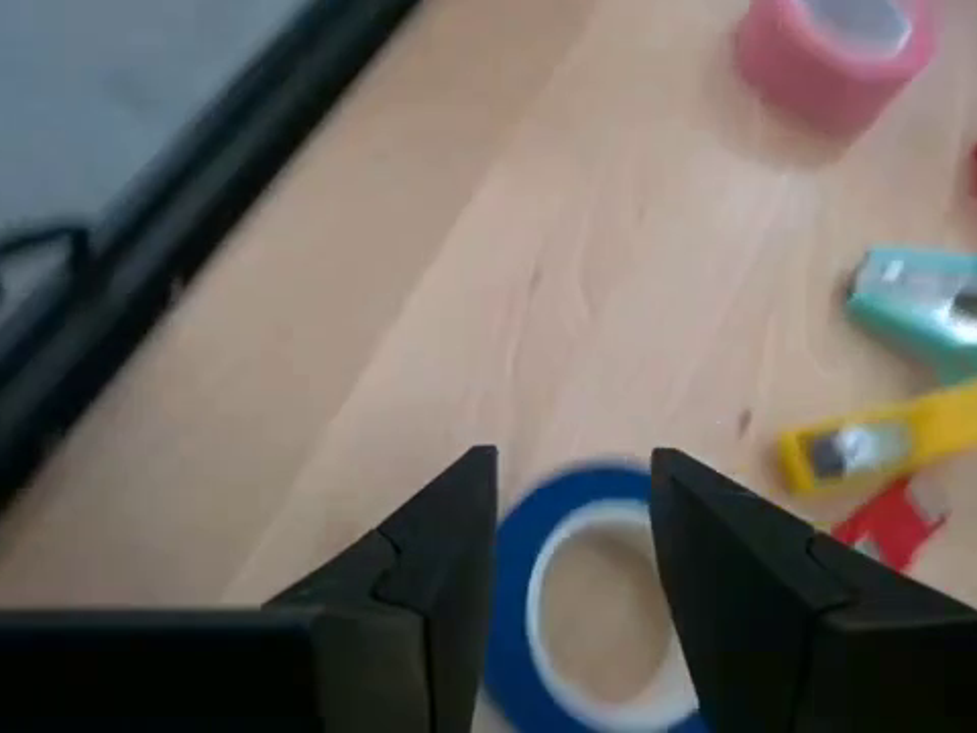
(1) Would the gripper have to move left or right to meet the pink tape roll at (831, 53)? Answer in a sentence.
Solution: The side of the gripper that the pink tape roll at (831, 53) is on is the right.
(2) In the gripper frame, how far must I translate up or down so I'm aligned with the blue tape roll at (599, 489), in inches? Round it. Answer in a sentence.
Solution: The up/down offset of the blue tape roll at (599, 489) from the tool axis, in the end effector's frame, is 1 in down.
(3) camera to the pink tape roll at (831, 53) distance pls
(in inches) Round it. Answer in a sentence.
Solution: The pink tape roll at (831, 53) has a depth from the camera of 8 in.
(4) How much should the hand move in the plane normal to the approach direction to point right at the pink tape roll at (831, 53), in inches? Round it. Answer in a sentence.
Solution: The alignment correction needed for the pink tape roll at (831, 53) in the gripper frame is 3 in right and 3 in up.
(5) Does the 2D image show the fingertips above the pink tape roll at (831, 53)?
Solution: No.
